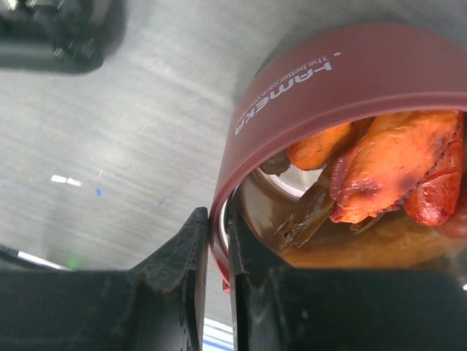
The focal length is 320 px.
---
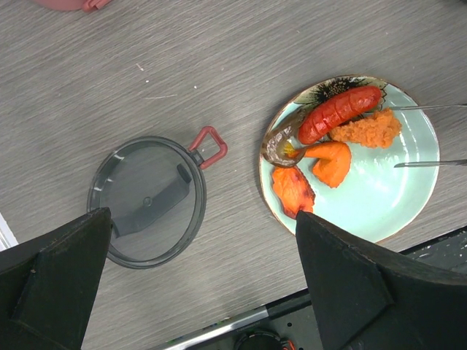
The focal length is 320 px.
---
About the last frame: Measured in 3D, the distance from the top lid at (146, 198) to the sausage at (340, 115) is 23.7 centimeters.
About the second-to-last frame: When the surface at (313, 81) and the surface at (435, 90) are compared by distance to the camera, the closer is the surface at (435, 90).
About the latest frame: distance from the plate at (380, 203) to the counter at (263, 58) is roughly 21.9 centimeters
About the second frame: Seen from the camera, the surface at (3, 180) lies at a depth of 36.9 centimeters.
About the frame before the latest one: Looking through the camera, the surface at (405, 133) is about 12.8 centimeters away.
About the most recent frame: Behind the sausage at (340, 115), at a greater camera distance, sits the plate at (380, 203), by 5.2 centimeters.
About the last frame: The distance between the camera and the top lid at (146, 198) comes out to 37.8 centimeters.
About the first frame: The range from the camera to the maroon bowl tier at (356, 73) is 10.6 centimeters.
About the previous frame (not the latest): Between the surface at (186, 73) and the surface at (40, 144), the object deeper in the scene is the surface at (40, 144).
